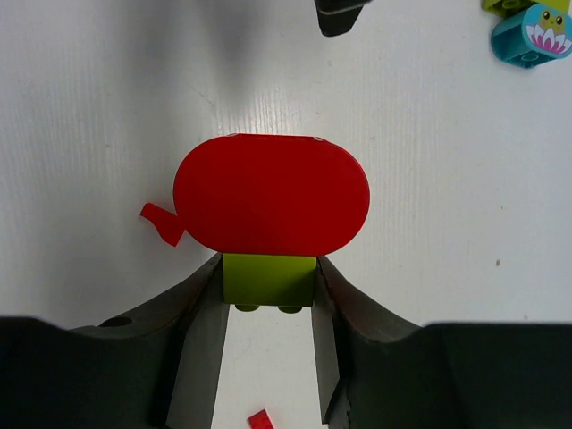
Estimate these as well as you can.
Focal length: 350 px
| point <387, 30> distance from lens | 0.29 metres |
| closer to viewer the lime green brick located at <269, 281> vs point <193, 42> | the lime green brick located at <269, 281> |
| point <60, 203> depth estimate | 0.24 metres |
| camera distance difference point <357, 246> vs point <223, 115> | 0.04 metres |
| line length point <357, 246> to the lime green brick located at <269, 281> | 0.19 metres |
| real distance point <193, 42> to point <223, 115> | 0.06 metres |
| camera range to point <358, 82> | 0.29 metres |
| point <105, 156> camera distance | 0.24 metres |
